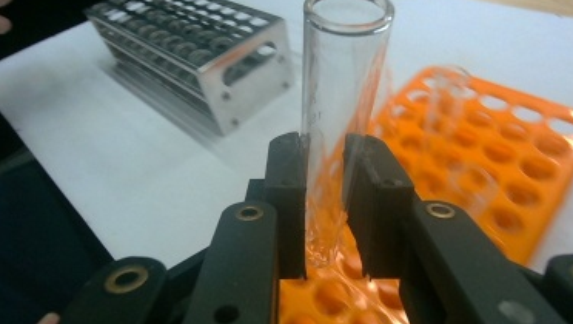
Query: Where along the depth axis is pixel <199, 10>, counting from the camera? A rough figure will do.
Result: Roughly 35 centimeters.
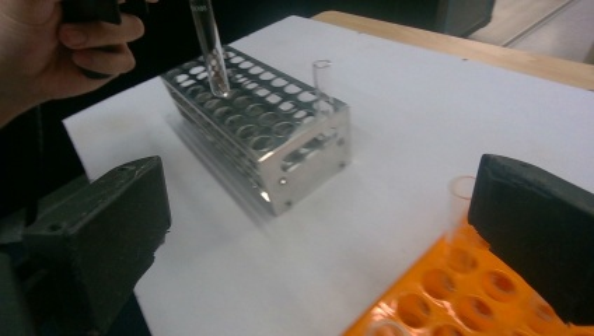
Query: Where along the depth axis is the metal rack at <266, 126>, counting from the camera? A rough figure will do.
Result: Roughly 27 centimeters.
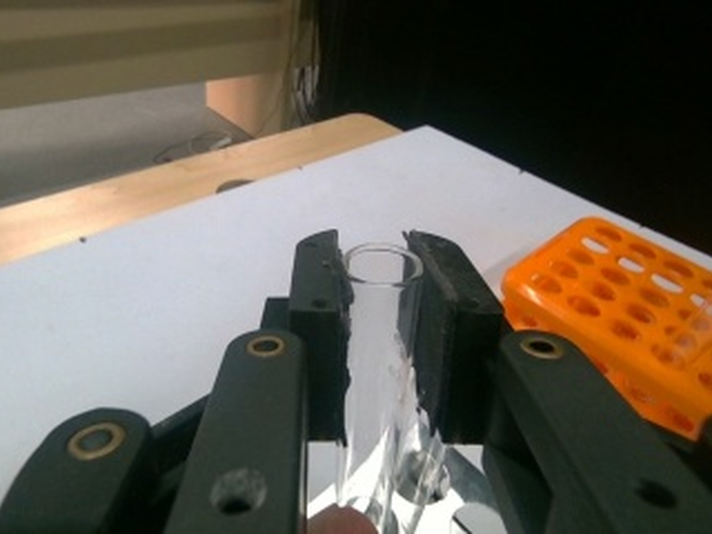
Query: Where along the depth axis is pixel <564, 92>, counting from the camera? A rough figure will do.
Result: Roughly 105 centimeters.
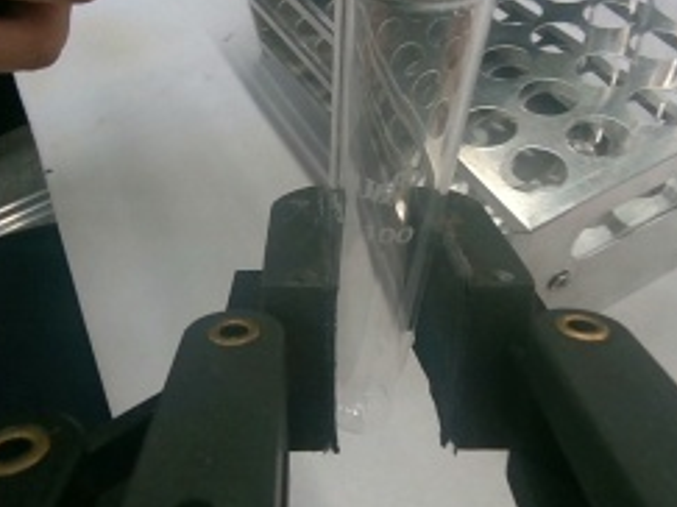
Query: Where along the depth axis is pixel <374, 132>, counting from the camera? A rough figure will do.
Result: Roughly 7 centimeters.
